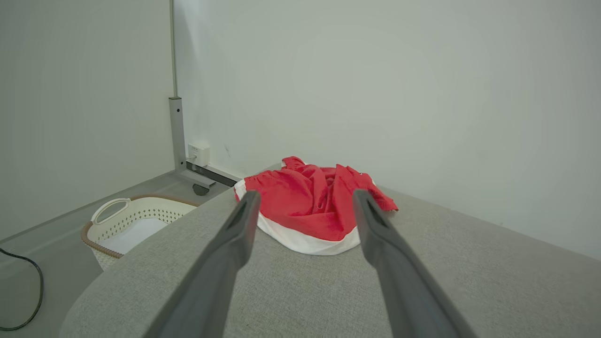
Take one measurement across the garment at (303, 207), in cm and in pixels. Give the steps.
True size ~ 14.7 cm
Edge pixels: (271, 235), (350, 167)
Size in the image = sqrt((350 - 271)**2 + (235 - 167)**2) = 104 px
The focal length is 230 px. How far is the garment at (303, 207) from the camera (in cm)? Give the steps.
Distance from the camera = focal length * true size / size in the image = 230 * 14.7 / 104 = 32.5 cm
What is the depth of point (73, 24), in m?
0.508
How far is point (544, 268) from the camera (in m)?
0.311
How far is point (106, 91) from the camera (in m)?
0.631
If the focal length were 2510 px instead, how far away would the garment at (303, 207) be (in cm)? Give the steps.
Distance from the camera = focal length * true size / size in the image = 2510 * 14.7 / 104 = 354.8 cm
